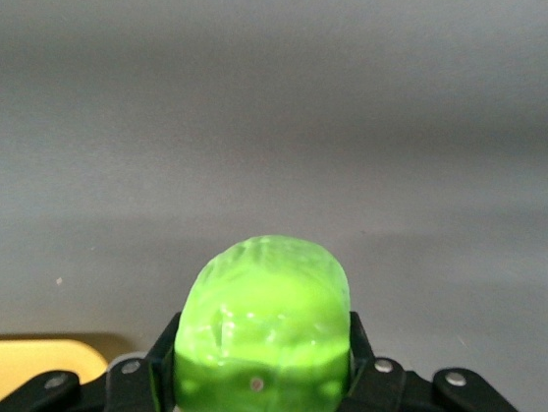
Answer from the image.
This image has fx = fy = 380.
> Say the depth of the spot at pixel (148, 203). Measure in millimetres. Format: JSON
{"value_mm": 304}
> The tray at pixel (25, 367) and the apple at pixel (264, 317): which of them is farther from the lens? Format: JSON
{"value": "tray"}
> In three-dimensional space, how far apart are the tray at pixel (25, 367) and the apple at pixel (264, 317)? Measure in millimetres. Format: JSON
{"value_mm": 308}
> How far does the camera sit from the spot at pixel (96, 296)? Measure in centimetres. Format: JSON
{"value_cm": 31.3}
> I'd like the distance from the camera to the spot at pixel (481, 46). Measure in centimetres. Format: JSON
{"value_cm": 27.9}
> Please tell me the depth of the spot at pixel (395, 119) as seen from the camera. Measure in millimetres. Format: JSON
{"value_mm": 287}
